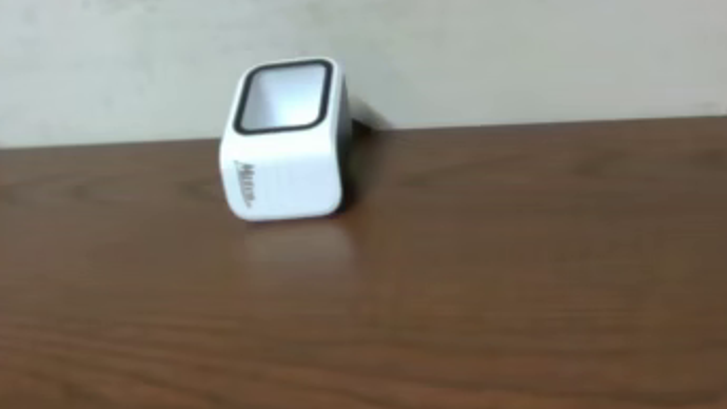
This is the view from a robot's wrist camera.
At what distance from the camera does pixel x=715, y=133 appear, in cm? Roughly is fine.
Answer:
The depth is 53 centimetres.
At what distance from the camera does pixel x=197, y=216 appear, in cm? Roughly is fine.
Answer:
The depth is 55 centimetres.
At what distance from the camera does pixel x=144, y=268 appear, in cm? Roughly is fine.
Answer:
The depth is 50 centimetres.
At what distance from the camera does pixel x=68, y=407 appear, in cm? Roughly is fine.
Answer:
The depth is 38 centimetres.
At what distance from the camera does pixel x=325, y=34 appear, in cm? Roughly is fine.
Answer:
The depth is 61 centimetres.
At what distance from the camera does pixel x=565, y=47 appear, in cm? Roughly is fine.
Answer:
The depth is 56 centimetres.
